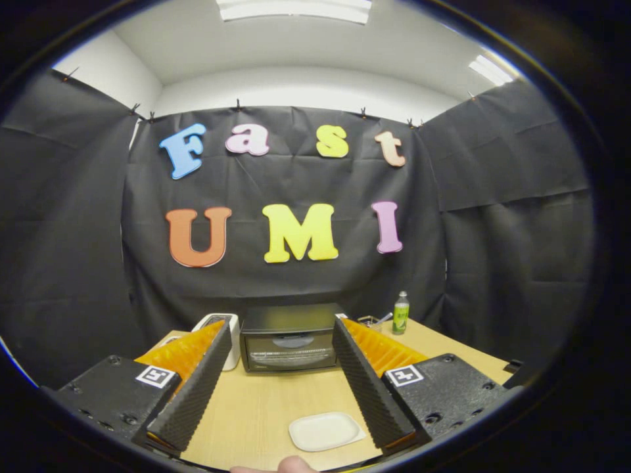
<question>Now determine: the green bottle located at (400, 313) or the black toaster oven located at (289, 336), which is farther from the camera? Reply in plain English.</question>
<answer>Looking at the green bottle located at (400, 313) and the black toaster oven located at (289, 336), the one further back is the green bottle.</answer>
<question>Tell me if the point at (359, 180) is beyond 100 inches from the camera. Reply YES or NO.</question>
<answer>NO.</answer>
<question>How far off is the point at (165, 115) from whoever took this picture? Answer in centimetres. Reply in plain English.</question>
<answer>The distance from the camera to the point at (165, 115) is 82.2 centimetres.</answer>
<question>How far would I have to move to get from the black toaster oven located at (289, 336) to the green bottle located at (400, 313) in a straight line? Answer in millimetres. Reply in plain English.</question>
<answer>Straight-line distance, the black toaster oven located at (289, 336) to the green bottle located at (400, 313): 476 millimetres.</answer>
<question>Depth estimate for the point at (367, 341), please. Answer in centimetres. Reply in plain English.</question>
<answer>The point at (367, 341) has a depth from the camera of 10.9 centimetres.</answer>
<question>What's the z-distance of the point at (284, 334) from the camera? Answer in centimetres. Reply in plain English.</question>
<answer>The depth of the point at (284, 334) is 48.9 centimetres.</answer>
